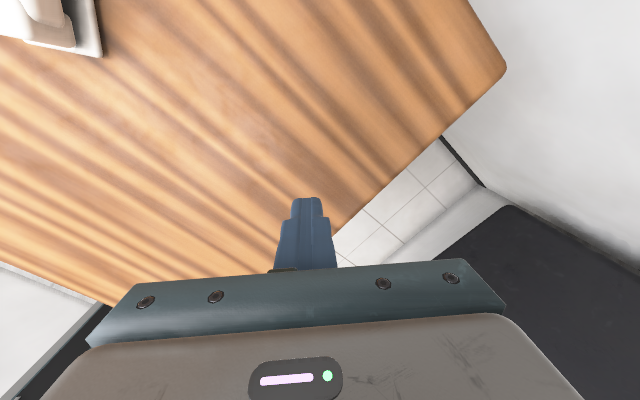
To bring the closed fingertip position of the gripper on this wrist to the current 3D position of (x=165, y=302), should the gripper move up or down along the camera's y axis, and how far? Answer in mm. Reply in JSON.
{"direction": "down", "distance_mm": 23}

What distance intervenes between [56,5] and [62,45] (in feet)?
0.09

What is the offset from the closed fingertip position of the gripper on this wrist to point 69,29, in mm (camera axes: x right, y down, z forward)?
(-197, -147, 23)

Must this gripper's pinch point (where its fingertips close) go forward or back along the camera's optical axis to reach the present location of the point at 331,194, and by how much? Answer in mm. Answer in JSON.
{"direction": "forward", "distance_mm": 124}

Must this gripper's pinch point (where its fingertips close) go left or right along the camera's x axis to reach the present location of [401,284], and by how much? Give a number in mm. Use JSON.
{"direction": "right", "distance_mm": 33}

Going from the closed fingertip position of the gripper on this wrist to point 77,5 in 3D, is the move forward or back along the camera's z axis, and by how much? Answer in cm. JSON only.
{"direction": "forward", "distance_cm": 2.5}

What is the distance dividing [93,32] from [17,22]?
0.157 feet

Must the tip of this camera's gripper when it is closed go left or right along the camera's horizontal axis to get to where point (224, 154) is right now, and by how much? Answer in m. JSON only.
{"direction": "left", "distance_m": 0.100}

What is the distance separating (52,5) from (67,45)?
0.091 ft

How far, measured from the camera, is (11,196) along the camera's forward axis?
26.7 centimetres

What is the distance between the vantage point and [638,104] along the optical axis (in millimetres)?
281

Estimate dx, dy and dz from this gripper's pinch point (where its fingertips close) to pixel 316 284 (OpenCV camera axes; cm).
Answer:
(0.8, 1.9, -9.4)

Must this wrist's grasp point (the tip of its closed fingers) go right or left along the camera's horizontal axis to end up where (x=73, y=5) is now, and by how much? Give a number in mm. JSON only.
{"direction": "left", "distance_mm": 195}

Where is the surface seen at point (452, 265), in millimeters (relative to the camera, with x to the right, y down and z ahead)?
(43, 21, 74)

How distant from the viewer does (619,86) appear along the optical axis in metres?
0.28

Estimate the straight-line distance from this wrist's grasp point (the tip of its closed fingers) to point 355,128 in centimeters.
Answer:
13.4

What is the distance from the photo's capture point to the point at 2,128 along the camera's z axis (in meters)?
0.23

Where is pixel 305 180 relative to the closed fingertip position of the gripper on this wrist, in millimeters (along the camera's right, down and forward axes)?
(-9, -31, 114)

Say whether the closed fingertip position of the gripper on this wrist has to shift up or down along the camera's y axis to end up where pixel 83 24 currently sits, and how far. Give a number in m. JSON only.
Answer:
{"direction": "up", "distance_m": 0.157}

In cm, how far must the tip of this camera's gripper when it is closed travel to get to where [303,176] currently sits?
11.7
